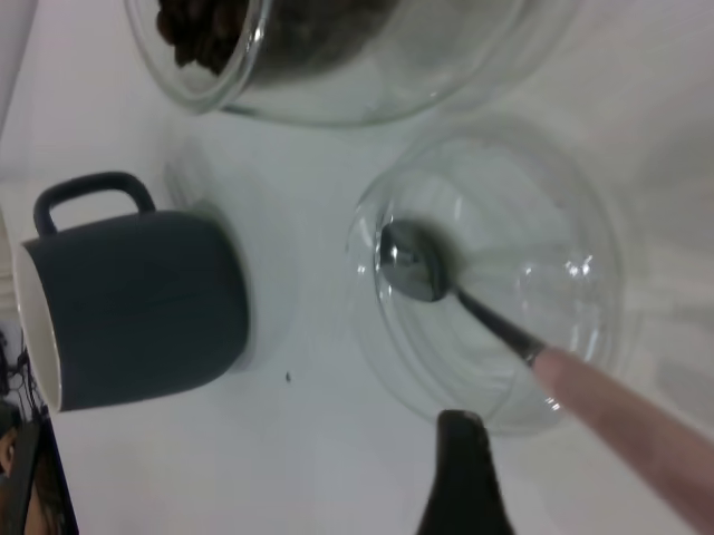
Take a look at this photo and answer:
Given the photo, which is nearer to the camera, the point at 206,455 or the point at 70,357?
the point at 70,357

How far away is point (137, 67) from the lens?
394 millimetres

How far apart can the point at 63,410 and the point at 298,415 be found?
0.103m

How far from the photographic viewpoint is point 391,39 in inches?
8.35

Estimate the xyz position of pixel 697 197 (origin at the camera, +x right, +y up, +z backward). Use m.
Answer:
(0.073, 0.016, -0.145)

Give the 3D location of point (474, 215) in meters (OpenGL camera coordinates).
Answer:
(0.036, 0.017, -0.198)

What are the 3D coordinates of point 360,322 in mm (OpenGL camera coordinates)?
(4, -18, -256)

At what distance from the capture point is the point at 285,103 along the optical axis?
27.1cm

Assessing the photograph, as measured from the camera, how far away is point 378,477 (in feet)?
0.873

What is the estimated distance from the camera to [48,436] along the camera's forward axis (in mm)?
1308

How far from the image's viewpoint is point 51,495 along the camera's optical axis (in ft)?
4.351

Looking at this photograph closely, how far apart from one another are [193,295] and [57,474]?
3.718ft

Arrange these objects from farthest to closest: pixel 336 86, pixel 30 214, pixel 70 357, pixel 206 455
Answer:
pixel 30 214 > pixel 206 455 > pixel 70 357 > pixel 336 86

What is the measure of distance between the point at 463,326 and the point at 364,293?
0.167 feet

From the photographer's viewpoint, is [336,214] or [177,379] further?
[177,379]

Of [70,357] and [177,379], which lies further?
[177,379]

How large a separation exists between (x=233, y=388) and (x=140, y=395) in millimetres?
61

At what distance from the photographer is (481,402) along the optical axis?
21.0 cm

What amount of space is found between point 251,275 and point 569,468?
18.2 centimetres

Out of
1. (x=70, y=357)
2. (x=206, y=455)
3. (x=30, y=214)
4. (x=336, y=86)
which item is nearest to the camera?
(x=336, y=86)

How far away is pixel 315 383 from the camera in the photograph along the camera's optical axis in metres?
0.294

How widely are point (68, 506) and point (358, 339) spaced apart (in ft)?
3.899

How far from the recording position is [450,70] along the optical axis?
195 mm
